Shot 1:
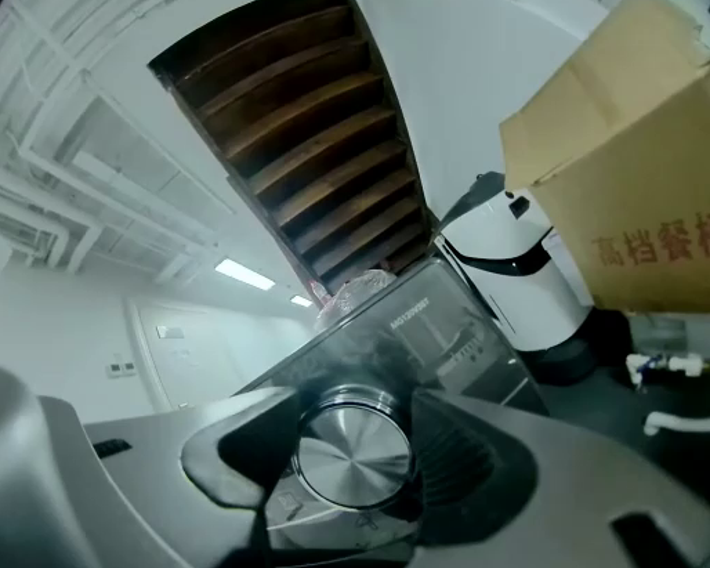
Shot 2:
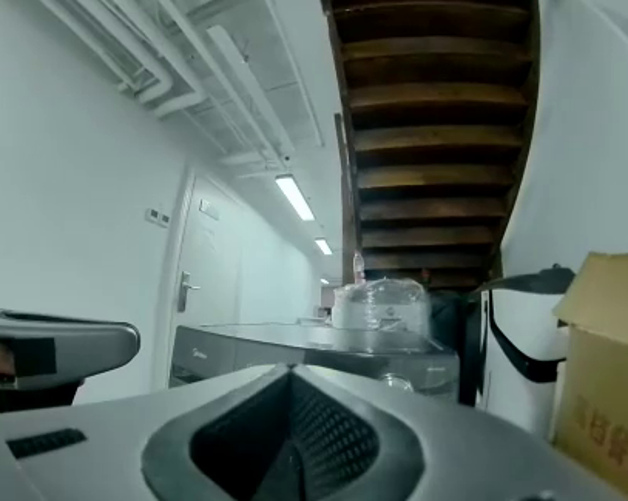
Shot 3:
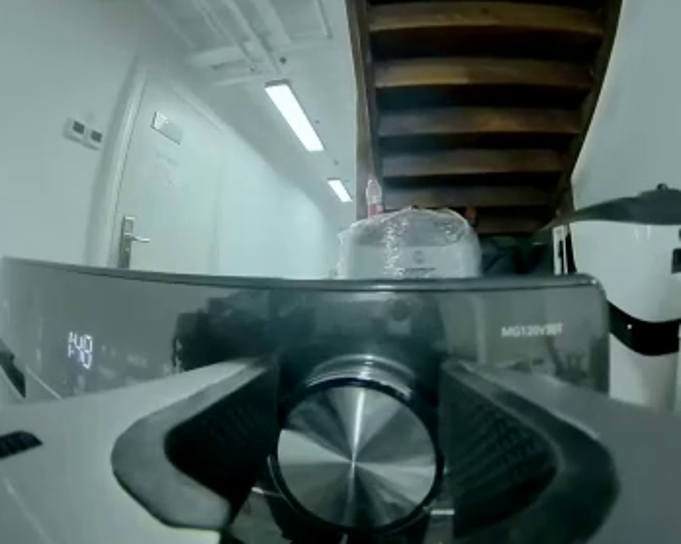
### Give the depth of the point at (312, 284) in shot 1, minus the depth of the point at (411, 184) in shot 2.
-0.8 feet

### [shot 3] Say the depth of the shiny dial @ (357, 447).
0.3 feet

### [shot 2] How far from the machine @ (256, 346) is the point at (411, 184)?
5.0 feet

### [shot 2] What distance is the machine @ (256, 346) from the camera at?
1.3 feet

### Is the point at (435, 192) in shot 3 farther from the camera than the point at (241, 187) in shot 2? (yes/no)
No

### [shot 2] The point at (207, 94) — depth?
4.3 feet

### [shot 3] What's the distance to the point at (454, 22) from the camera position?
3.1 feet

